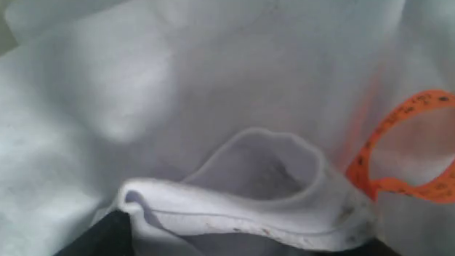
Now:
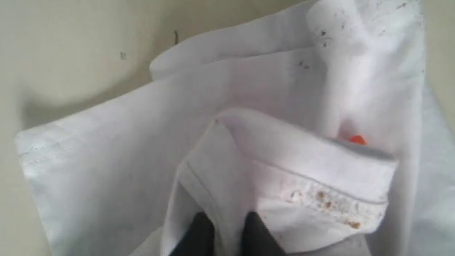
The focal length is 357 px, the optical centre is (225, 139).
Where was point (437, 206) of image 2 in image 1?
out of view
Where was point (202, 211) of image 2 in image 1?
moved
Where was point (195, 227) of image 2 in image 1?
on the gripper
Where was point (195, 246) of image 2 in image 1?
on the gripper
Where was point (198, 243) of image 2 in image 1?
on the gripper
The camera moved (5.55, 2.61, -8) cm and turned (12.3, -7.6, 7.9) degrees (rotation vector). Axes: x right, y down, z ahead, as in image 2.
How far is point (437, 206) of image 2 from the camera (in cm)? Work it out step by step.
Same point in image 1: out of view, so can't triangulate
Depth by eye ≈ 17.9 cm
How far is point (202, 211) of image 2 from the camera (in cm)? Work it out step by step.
Same point in image 1: it moved, so can't triangulate
Depth by eye ≈ 11.5 cm
